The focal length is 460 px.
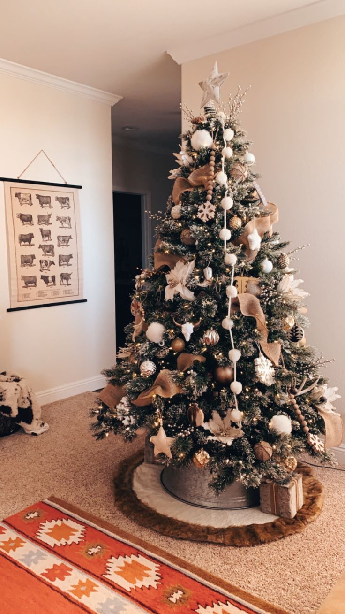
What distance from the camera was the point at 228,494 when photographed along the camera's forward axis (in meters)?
2.23

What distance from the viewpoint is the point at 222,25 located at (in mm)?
2824

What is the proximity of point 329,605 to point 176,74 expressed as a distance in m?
3.52

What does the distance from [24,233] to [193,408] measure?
218 cm

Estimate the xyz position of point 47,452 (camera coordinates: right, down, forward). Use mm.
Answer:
(-789, 912, 2906)

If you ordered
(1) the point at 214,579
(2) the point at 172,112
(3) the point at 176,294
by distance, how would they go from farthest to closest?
1. (2) the point at 172,112
2. (3) the point at 176,294
3. (1) the point at 214,579

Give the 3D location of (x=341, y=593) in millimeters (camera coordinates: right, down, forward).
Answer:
(449, 758, 1226)

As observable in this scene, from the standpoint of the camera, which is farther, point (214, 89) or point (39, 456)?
point (39, 456)

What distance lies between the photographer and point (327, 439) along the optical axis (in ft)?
7.11

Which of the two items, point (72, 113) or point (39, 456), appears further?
point (72, 113)

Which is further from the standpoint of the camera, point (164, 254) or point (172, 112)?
point (172, 112)

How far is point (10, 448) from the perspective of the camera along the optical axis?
2.98 metres

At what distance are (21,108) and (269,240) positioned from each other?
2322mm

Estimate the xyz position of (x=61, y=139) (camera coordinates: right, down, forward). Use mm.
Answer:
(-900, -1356, 3750)

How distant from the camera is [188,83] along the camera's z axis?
3.22 m

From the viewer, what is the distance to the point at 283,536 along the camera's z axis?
6.60 feet

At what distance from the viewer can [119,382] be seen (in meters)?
2.37

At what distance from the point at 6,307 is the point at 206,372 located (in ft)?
6.55

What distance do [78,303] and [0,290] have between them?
74 cm

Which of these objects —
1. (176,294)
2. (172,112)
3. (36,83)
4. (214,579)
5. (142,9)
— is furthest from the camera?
(172,112)

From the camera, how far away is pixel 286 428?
2.03 metres

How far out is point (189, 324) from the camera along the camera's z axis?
206 centimetres

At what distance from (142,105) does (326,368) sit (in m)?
2.98
